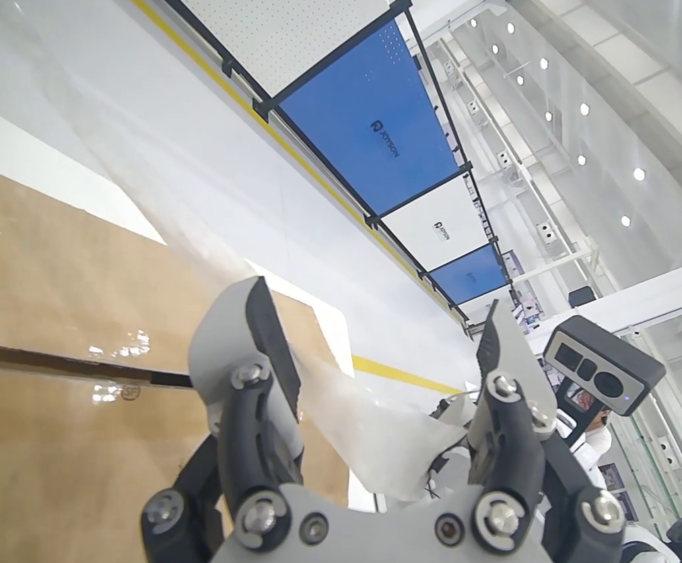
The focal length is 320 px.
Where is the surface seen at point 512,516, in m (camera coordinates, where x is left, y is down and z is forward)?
(-0.031, 0.044, 0.052)

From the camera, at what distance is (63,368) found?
0.171 meters

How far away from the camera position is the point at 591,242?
5.371m

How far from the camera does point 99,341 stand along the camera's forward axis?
185 millimetres

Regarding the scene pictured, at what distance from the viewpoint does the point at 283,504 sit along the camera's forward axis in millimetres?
60

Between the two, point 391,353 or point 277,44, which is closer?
point 277,44

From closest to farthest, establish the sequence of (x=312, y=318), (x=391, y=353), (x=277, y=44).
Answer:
(x=312, y=318) < (x=277, y=44) < (x=391, y=353)

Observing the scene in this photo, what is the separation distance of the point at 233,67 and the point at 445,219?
2307 millimetres

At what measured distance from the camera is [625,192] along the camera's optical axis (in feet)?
15.499

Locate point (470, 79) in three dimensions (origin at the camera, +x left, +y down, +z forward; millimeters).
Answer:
(-2607, -4129, 6420)

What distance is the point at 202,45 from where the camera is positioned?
201.6 cm

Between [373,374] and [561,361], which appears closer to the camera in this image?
[561,361]

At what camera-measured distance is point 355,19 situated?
1.938m

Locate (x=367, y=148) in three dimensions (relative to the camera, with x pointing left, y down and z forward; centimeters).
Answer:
(-21.4, -107.3, 264.7)

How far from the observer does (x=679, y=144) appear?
370.9cm

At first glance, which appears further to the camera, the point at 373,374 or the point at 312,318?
the point at 373,374

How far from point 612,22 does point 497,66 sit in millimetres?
2446

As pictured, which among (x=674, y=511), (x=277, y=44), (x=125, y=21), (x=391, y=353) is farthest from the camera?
(x=674, y=511)

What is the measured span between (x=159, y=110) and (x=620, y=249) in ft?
21.700

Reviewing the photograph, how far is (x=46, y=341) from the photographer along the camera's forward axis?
16.4 centimetres

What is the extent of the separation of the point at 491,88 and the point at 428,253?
4.779 metres

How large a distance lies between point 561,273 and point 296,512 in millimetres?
6970

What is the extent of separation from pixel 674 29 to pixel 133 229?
6.130 metres
